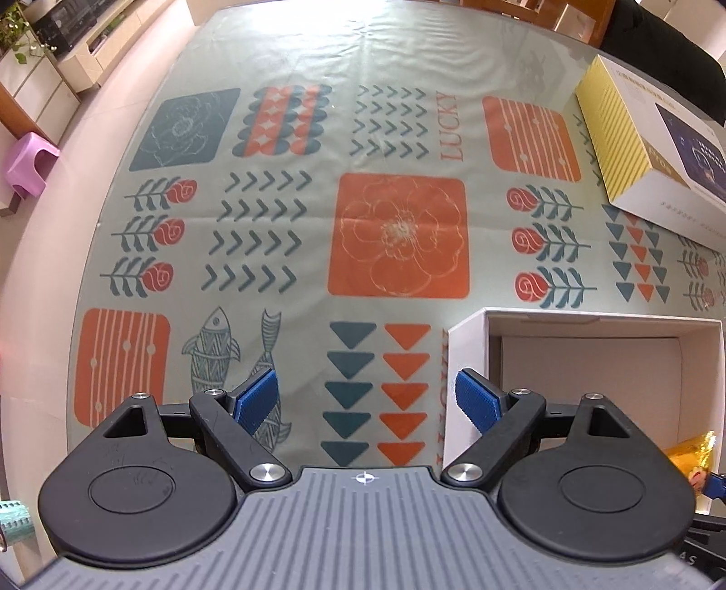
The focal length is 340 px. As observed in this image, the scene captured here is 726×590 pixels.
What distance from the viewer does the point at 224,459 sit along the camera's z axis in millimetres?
66

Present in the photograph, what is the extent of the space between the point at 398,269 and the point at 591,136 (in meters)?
0.280

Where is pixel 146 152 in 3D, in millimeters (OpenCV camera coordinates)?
(-221, -139, 263)

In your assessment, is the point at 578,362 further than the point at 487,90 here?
No

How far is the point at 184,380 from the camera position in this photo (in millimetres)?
209

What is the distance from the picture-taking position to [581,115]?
0.987 ft

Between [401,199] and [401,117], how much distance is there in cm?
9.1

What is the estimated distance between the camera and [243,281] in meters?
0.231

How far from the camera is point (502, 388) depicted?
0.681 ft

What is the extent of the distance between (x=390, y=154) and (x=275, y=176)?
9.6cm

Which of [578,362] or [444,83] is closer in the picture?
[578,362]

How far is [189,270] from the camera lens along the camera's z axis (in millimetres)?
232

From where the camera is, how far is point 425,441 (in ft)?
0.677

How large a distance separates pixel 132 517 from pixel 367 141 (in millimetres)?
288

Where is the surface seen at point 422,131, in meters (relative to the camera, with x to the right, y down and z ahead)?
(0.049, -0.142, 0.275)

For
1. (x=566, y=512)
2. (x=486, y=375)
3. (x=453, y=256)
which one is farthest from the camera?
(x=453, y=256)

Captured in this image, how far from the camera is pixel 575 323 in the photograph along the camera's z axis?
180mm

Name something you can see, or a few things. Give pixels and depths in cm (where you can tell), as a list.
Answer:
- white box (468, 354): 17.9 cm
- purple stool (30, 164)
- gold packet (694, 449)
